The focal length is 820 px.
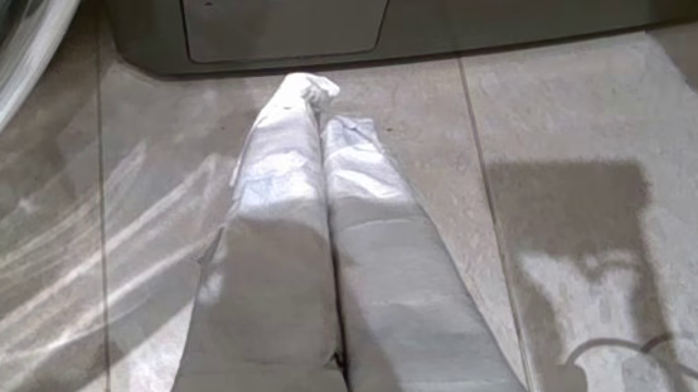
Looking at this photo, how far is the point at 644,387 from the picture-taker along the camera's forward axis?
665 mm

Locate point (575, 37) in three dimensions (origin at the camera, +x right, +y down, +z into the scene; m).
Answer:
(0.197, -0.143, 0.757)

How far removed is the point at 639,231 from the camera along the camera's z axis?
713 millimetres

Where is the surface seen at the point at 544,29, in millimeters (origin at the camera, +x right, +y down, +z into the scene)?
(165, -144, 727)

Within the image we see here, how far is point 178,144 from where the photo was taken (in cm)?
69.3

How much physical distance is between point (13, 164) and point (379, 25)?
330 millimetres

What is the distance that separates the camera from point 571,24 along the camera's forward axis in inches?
28.68

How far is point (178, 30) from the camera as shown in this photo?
0.626 meters

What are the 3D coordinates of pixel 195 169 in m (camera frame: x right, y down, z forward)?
(-0.133, -0.024, 0.687)

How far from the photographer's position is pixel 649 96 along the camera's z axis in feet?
2.494

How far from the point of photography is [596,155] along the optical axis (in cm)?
73.4

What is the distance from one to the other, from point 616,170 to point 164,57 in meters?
0.396

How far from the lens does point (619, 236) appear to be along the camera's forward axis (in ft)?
2.326

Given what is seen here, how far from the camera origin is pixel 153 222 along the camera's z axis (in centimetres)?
66.6
